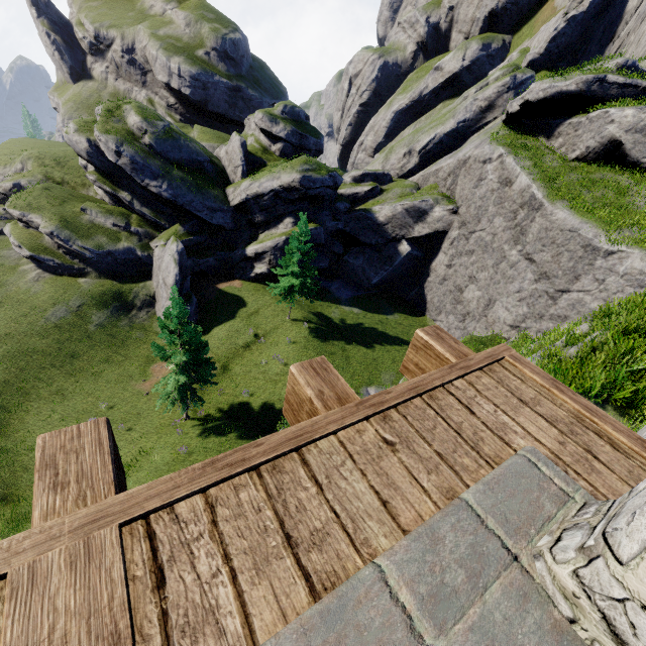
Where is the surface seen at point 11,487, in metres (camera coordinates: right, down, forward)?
(-19.06, 10.04, 19.77)

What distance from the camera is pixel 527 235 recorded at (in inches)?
966

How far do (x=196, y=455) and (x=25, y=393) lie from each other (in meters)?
16.9

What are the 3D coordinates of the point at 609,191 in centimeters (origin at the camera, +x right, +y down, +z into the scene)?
(2087, -961, 2356)

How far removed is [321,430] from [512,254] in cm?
2898

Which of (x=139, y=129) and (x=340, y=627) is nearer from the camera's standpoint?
(x=340, y=627)

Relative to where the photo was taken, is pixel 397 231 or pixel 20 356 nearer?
pixel 20 356

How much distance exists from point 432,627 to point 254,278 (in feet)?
123

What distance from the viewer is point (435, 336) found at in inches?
112

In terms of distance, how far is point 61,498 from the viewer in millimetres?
1328

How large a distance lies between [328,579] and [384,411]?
0.91m

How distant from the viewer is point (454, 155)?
34500mm

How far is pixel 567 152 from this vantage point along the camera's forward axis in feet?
86.9

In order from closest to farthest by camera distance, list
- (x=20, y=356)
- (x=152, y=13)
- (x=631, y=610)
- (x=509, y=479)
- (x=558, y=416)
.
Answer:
1. (x=631, y=610)
2. (x=509, y=479)
3. (x=558, y=416)
4. (x=20, y=356)
5. (x=152, y=13)

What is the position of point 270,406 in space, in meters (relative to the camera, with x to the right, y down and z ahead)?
(-4.13, 6.49, 25.17)

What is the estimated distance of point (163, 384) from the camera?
20141mm

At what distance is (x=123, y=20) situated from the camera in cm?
5094

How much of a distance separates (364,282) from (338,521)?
3891cm

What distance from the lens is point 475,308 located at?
30.2 metres

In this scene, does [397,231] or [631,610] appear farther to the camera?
[397,231]

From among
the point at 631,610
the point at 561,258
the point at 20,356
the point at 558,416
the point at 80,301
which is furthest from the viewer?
the point at 80,301

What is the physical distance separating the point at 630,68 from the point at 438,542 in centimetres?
4016

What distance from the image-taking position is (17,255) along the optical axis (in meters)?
34.7
